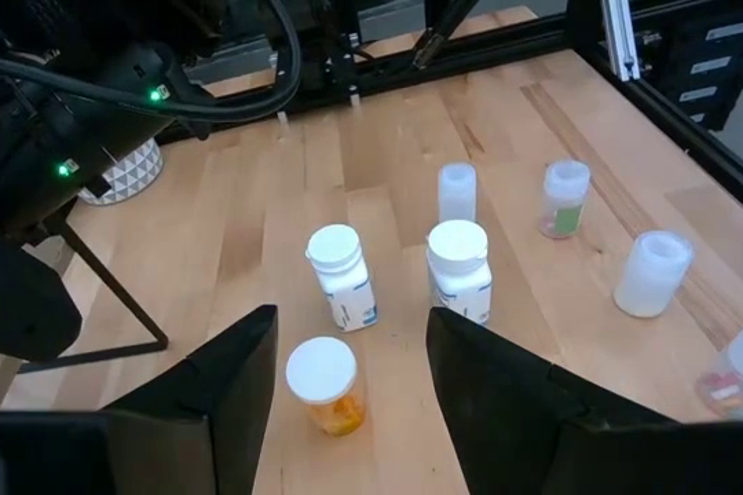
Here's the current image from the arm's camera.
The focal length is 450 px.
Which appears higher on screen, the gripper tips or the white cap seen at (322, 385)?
The gripper tips.
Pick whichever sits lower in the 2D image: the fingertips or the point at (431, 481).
The point at (431, 481).
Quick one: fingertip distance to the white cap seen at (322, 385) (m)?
~0.181 m.
